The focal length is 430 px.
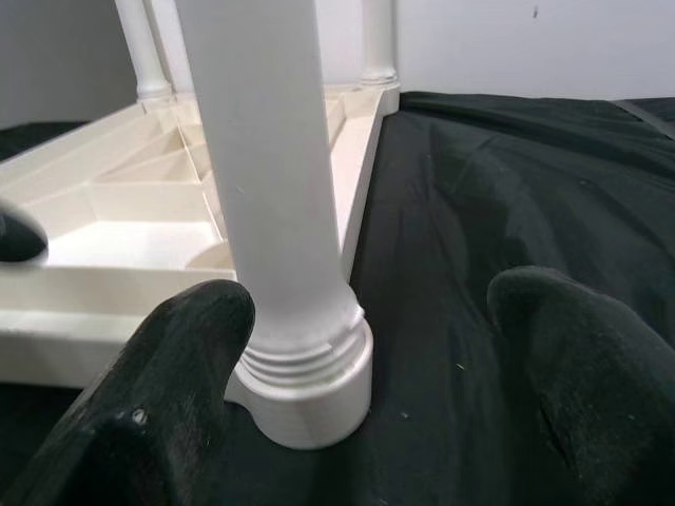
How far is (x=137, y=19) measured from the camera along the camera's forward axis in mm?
609

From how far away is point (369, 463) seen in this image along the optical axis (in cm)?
16.5

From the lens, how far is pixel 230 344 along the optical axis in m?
0.088

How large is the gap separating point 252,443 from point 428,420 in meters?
0.074

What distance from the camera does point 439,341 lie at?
21.6cm

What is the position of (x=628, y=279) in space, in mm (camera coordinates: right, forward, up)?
(175, 254, -21)

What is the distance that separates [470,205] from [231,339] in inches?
11.89

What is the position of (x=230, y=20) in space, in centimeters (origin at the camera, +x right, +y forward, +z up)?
(-3.0, 11.9, 6.3)

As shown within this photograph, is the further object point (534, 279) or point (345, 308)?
point (345, 308)

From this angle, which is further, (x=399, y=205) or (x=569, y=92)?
(x=569, y=92)

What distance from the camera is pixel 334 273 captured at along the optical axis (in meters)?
0.163

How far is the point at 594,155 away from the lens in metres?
0.452

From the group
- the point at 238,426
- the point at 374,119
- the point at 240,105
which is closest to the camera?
the point at 240,105

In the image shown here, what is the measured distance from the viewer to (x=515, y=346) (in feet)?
0.308

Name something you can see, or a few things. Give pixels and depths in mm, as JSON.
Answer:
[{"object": "table leg", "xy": [280, 211], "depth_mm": 139}]

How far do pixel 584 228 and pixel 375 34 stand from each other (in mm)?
388

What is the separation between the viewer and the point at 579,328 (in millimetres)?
72

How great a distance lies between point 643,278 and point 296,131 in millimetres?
238
